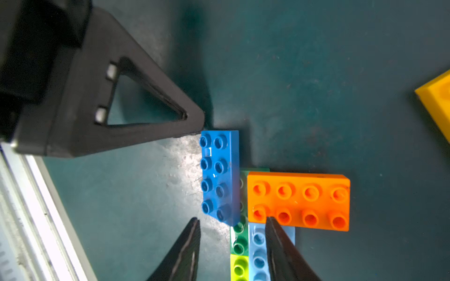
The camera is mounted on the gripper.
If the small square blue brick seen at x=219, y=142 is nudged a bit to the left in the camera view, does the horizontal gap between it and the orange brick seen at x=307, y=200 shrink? no
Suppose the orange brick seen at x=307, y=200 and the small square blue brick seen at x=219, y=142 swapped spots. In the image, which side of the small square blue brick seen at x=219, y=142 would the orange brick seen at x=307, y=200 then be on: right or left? left
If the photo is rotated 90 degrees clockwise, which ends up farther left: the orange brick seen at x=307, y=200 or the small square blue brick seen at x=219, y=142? the orange brick
